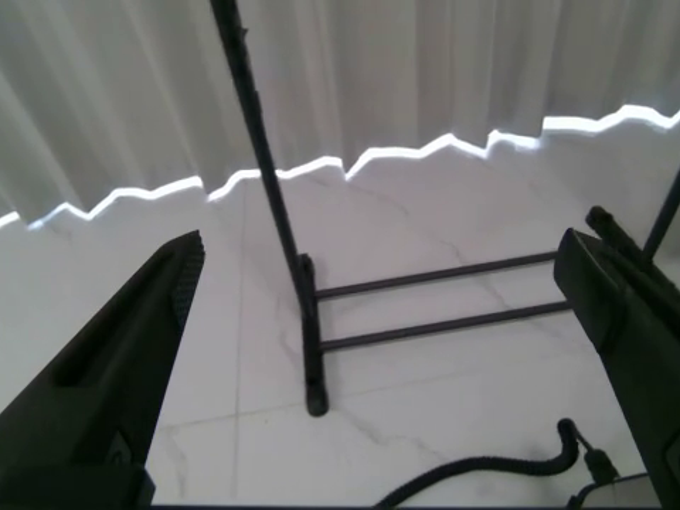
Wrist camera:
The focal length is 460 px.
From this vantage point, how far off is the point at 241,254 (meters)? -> The point at 241,254 lies at roughly 1.179m from the camera.
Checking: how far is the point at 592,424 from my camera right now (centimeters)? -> From where the picture was taken, the point at 592,424 is about 74.3cm away.
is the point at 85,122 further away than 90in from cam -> Nope.
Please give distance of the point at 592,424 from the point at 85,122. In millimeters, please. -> A string stretched from the point at 592,424 to the point at 85,122 would measure 1407mm.
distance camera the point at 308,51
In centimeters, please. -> The point at 308,51 lies at roughly 121.0cm from the camera.
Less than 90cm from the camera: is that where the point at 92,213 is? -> Nope.
